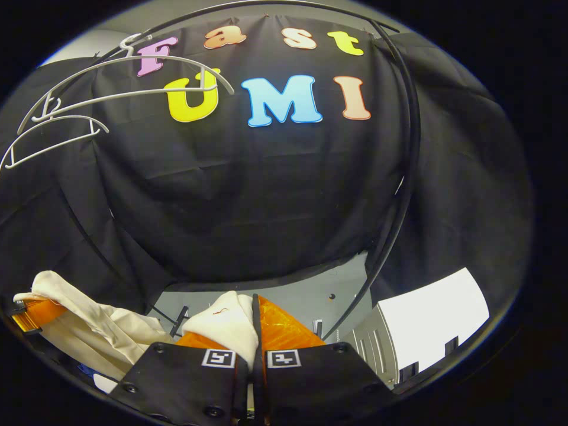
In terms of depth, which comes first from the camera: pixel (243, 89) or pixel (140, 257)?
pixel (243, 89)
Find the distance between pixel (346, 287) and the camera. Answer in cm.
120.6
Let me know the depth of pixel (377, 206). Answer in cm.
105.8
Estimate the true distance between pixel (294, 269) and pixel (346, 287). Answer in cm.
41.7
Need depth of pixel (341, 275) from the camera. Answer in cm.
131.1
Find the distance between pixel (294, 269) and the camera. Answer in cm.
127.0
